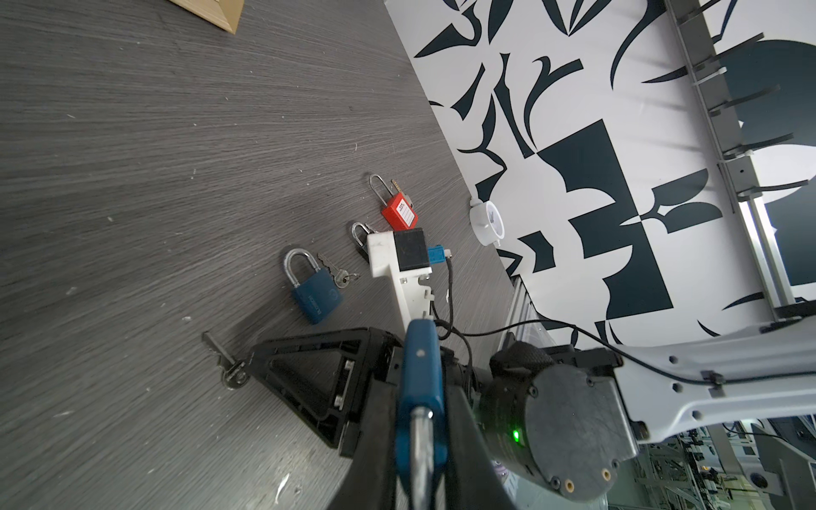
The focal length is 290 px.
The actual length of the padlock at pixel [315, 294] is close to 0.064 m.
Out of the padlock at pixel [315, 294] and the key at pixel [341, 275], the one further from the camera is the key.
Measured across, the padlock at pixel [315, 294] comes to 0.037 m.
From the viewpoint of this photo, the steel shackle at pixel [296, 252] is 0.263 m away.
